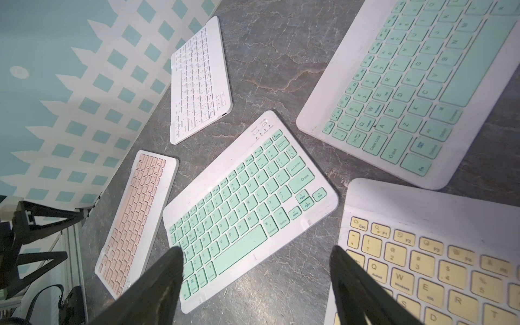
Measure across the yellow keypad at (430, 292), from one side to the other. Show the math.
Physical span ≈ 1.5 cm
Edges: (427, 302), (434, 283)
Span in pixels = √((434 - 427)² + (302 - 283)²) = 20 px
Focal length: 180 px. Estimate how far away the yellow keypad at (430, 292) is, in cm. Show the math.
Depth = focal length × physical span / span in pixels = 180 × 1.5 / 20 = 13.5 cm
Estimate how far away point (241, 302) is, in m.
0.212
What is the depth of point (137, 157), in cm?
40.4
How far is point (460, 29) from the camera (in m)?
0.174
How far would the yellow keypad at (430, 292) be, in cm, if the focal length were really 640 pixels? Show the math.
Depth = focal length × physical span / span in pixels = 640 × 1.5 / 20 = 48.0 cm
